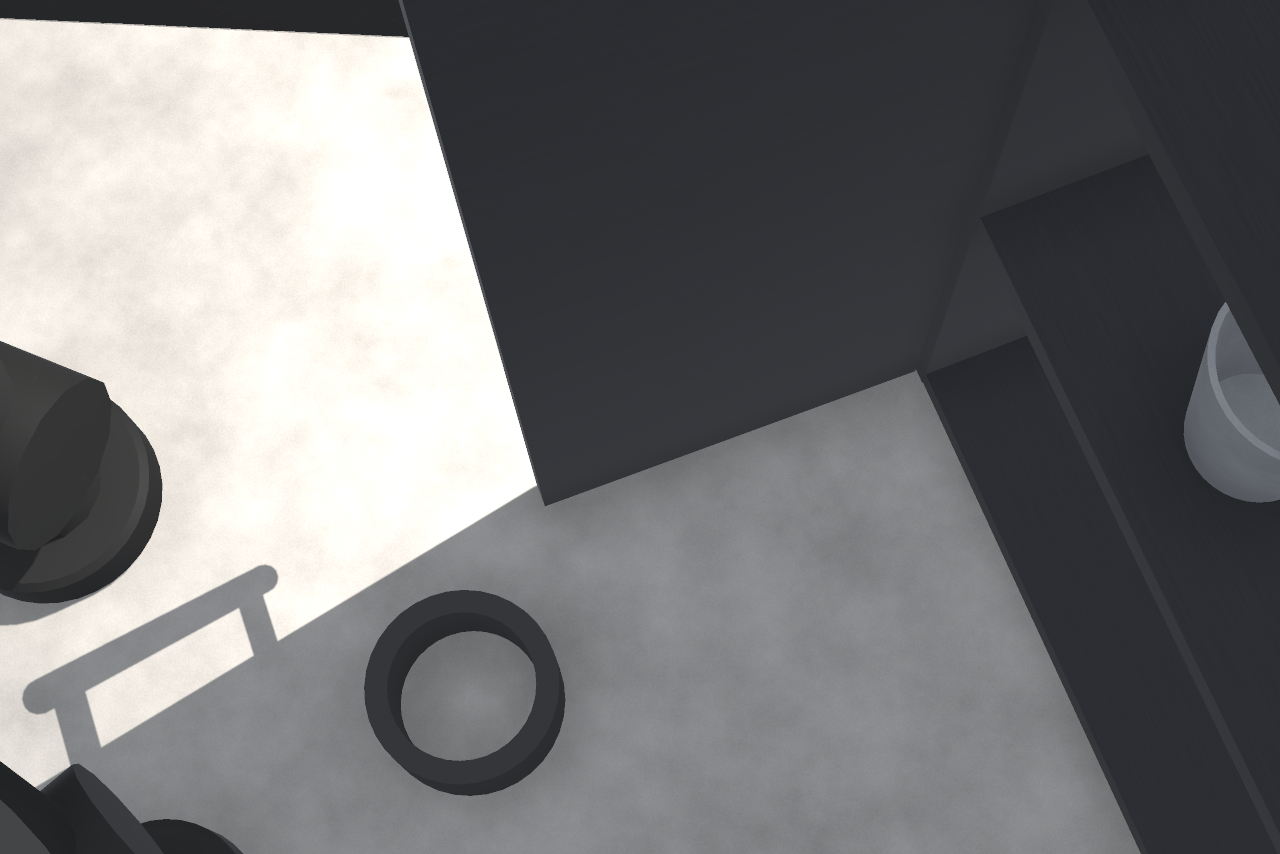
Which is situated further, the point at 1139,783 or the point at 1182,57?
the point at 1139,783

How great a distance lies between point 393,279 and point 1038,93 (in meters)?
0.46

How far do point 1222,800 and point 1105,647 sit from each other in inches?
3.77

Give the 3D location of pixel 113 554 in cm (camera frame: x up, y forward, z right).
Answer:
(-6.8, 102.1, -27.9)

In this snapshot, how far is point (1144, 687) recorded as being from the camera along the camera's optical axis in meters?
1.00

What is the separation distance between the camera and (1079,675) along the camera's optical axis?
39.59 inches

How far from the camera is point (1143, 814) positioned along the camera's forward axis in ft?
3.23

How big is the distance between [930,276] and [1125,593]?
0.714 feet

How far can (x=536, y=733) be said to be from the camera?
0.97m

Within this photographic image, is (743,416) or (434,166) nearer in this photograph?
(743,416)

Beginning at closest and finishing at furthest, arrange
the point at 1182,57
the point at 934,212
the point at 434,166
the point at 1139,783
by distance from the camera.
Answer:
the point at 1182,57 < the point at 934,212 < the point at 1139,783 < the point at 434,166

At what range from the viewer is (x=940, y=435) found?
1062 millimetres

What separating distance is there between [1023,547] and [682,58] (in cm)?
47.6

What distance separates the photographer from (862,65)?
68.6cm

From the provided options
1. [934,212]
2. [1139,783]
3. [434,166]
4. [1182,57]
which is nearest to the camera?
[1182,57]

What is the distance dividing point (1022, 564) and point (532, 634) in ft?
0.86

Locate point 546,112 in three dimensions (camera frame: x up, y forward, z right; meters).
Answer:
(0.103, 0.633, -0.031)

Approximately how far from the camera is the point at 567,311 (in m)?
0.80

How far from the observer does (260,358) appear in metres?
1.09

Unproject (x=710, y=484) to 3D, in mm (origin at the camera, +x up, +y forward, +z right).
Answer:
(-32, 1057, 39)

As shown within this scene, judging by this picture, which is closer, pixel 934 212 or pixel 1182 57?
pixel 1182 57

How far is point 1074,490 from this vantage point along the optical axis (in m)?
1.04

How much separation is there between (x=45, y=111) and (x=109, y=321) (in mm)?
142
